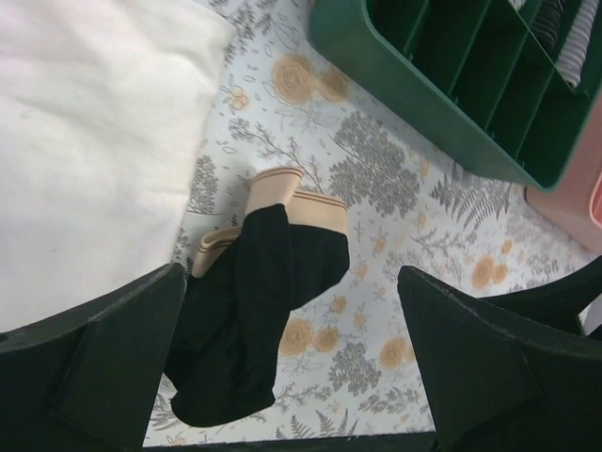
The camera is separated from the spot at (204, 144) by 28.2 cm.
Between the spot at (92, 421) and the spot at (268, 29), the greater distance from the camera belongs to the spot at (268, 29).
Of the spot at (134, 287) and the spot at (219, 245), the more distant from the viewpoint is the spot at (219, 245).
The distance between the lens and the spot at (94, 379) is 8.5 cm.
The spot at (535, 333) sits 8.0 cm from the camera.
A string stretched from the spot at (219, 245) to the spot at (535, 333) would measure 24.0 cm.
